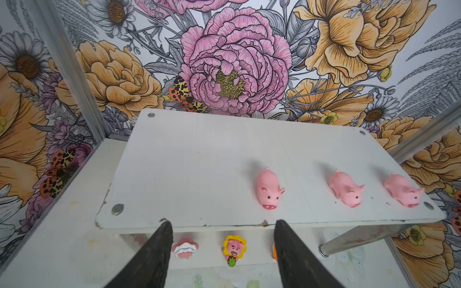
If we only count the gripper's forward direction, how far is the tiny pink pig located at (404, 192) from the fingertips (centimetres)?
Estimated 12.2 cm.

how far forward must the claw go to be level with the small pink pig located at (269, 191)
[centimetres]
It's 9.2 cm.

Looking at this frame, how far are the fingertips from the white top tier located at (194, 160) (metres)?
Around 0.159 m, I'd say.

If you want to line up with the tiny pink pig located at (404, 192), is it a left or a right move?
The answer is right.

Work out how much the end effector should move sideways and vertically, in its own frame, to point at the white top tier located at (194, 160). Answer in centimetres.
In the tool frame, pointing the fingers straight at the white top tier located at (194, 160) calls for a shift of 4.3 cm to the left and 5.0 cm down.

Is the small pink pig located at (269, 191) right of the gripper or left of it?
I'm going with right.

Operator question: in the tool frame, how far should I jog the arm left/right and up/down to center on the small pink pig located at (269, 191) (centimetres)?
Move the gripper 5.8 cm to the right and 5.9 cm down.

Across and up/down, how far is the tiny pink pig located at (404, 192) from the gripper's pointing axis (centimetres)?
The sideways and vertical offset from the gripper's axis to the tiny pink pig located at (404, 192) is 27.7 cm to the right and 9.3 cm down.

